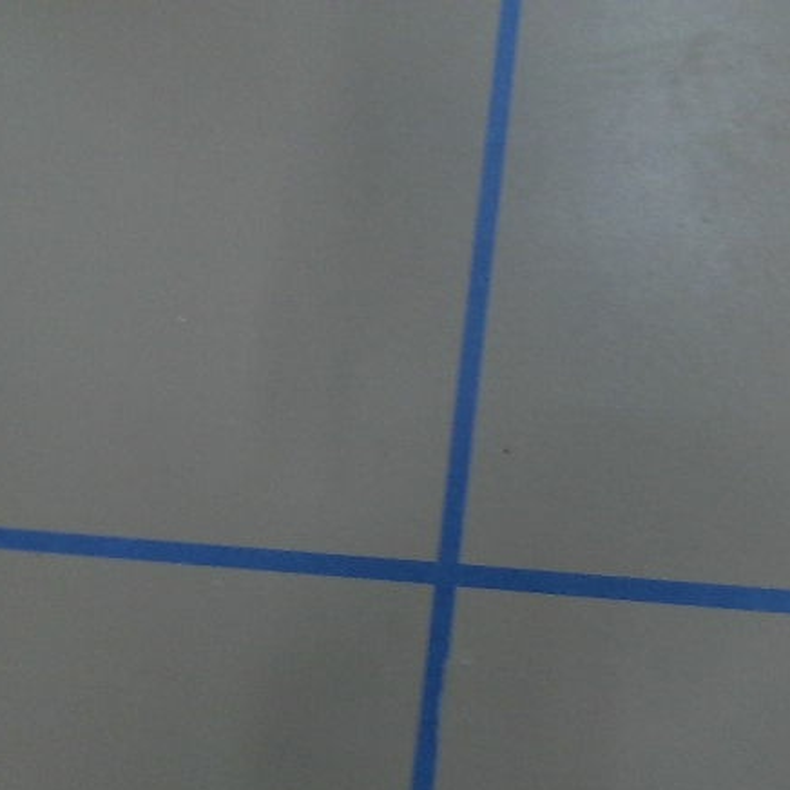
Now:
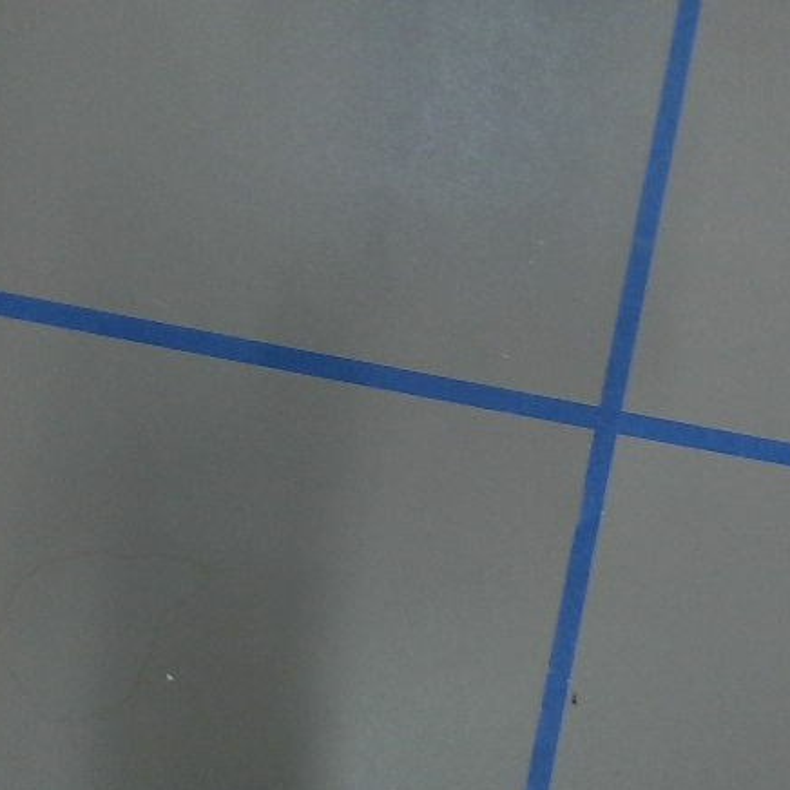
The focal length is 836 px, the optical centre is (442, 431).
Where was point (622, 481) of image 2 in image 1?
out of view
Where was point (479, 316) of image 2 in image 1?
out of view
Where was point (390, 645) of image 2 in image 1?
out of view
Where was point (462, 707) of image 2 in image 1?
out of view
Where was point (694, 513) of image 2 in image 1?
out of view
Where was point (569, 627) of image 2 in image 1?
out of view
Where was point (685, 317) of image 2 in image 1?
out of view
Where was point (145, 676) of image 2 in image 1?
out of view
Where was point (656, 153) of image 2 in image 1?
out of view
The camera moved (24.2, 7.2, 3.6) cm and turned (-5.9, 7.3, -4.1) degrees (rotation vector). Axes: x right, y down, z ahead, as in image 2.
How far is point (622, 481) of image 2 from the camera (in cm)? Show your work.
Match in image 1: out of view, so can't triangulate
Depth by eye: about 36.6 cm
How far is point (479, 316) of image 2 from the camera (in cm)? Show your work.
Match in image 1: out of view, so can't triangulate
Depth by eye: about 36.3 cm
